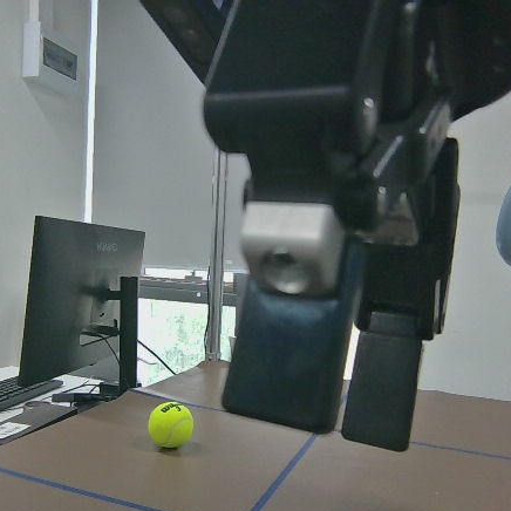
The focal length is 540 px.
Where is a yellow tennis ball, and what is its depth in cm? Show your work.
Position in the image: (170, 422)
Edges: (170, 402), (170, 448)
Size in pixels = 448 - 402 = 46 px
Actual size: about 6.6 cm
Depth = focal length * actual size / size in pixels = 540 * 6.6 / 46 = 77.5 cm
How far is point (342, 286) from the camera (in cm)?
10.5
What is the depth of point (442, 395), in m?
1.223
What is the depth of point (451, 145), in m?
0.165
